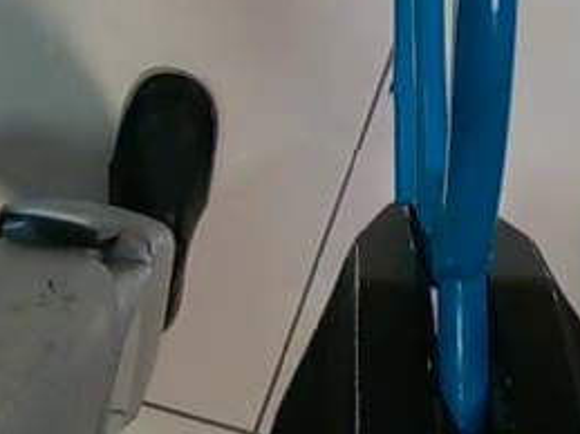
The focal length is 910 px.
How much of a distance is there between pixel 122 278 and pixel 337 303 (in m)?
0.278

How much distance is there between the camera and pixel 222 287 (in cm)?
67.9

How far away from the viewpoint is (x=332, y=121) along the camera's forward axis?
0.650 meters

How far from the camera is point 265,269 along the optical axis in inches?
26.66

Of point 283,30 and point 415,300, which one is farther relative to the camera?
point 283,30

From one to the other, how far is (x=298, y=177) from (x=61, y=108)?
0.581 feet

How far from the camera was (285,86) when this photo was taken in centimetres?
64.0

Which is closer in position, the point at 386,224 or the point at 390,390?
the point at 390,390

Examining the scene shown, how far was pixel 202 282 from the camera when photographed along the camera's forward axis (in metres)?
0.678

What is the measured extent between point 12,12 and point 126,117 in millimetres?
107

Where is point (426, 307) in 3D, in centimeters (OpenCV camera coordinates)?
(1.2, 0.8, 8.2)

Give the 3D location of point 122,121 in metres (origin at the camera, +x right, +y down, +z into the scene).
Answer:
(-0.121, -0.070, 0.658)

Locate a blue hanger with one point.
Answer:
(455, 25)

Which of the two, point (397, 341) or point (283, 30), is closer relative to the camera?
point (397, 341)

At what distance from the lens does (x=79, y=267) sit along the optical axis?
0.337 m

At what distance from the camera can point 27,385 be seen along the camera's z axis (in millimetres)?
242

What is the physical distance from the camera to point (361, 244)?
0.297 ft
